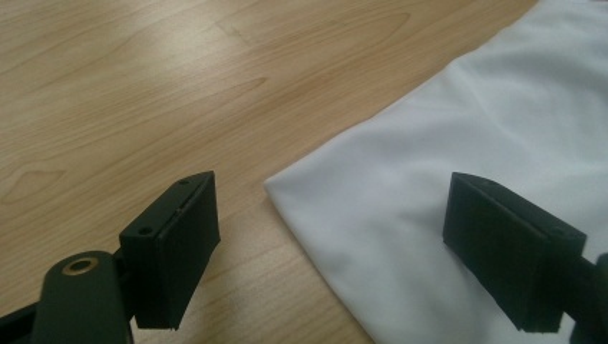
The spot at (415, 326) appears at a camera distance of 0.08 m.
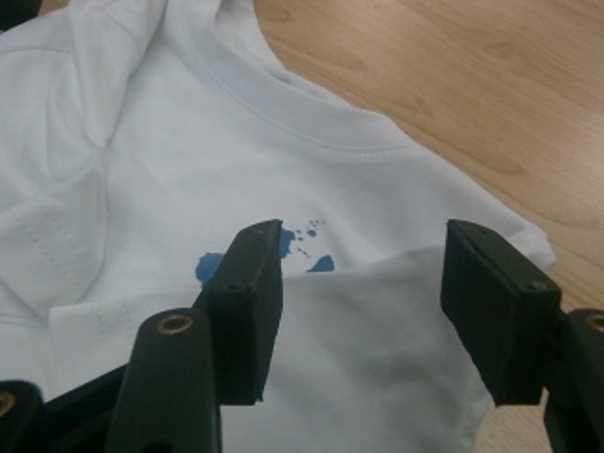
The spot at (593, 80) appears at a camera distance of 0.18 m.
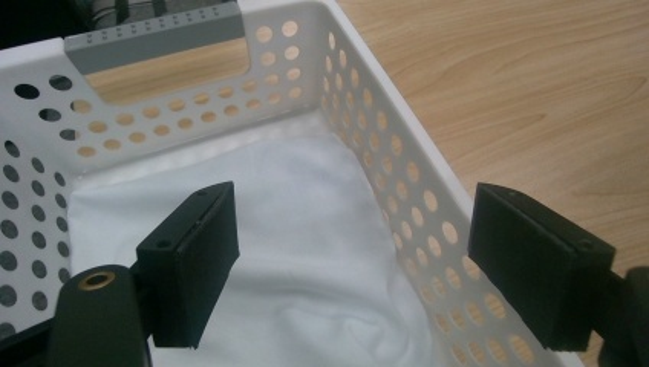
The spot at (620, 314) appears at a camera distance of 0.06 m.
